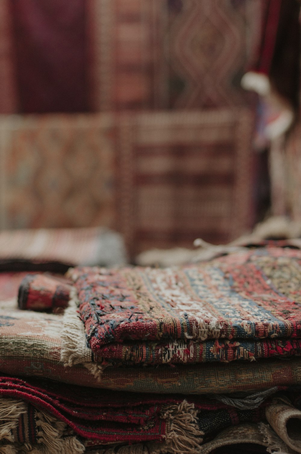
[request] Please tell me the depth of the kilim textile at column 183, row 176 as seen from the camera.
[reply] Approximately 408 centimetres.
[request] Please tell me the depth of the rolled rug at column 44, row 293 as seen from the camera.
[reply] Approximately 200 centimetres.
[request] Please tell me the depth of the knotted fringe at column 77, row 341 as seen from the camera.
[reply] Approximately 165 centimetres.
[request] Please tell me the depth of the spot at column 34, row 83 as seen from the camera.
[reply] Approximately 435 centimetres.
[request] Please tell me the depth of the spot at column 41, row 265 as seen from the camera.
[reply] Approximately 291 centimetres.
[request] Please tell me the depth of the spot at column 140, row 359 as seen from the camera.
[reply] Approximately 162 centimetres.
